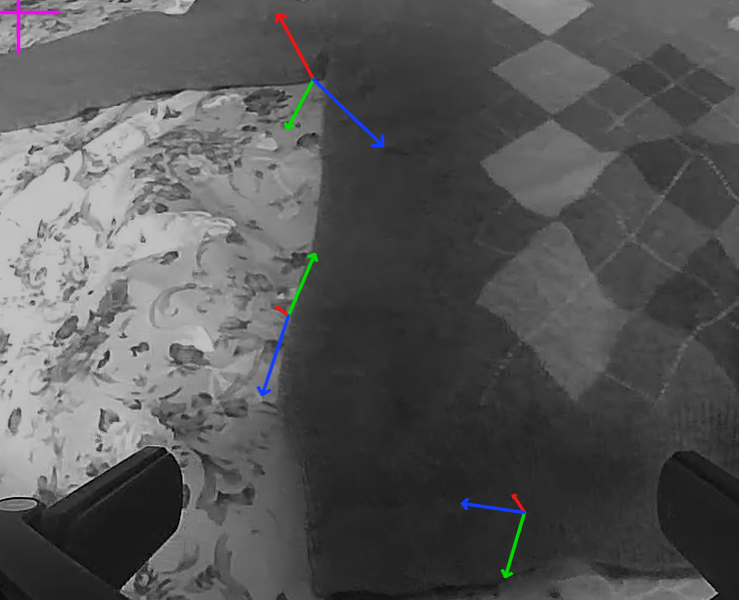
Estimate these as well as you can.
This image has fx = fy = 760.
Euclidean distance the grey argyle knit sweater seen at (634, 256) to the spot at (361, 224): 113 millimetres
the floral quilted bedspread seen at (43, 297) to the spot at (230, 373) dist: 137 millimetres
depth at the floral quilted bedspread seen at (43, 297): 351 millimetres
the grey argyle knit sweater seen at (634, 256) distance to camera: 284 millimetres
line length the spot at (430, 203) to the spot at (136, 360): 139 millimetres
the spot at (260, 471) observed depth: 244 millimetres
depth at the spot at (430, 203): 322 millimetres
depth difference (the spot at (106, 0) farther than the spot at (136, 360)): 266 millimetres
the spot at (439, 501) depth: 221 millimetres
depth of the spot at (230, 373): 274 millimetres
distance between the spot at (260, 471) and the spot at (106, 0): 456 millimetres
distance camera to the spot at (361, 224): 318 millimetres
